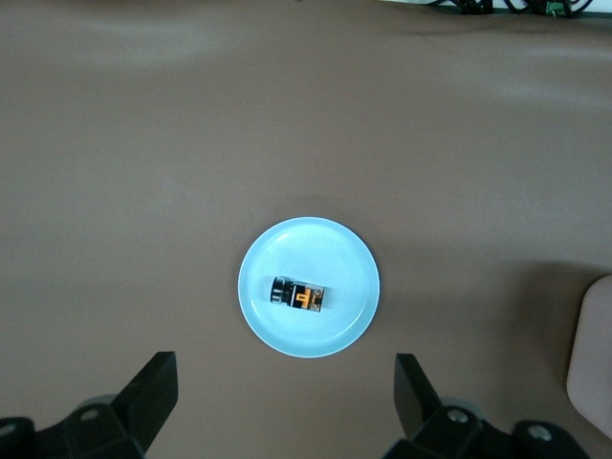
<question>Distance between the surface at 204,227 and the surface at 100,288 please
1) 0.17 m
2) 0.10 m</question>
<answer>1</answer>
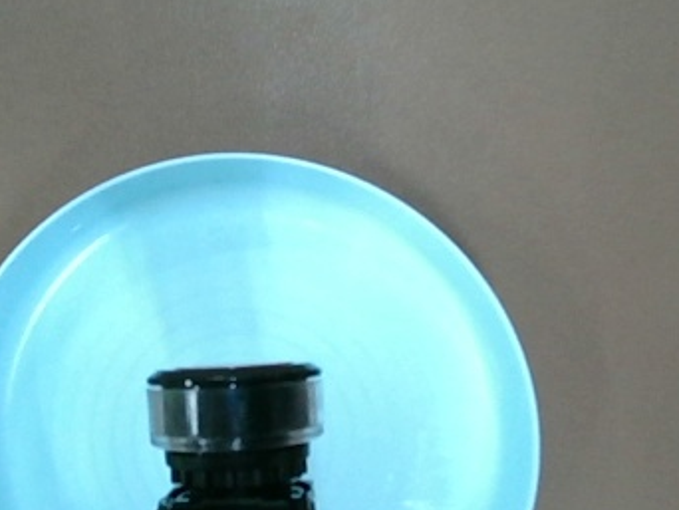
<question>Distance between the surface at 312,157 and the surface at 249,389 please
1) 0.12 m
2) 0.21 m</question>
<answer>1</answer>
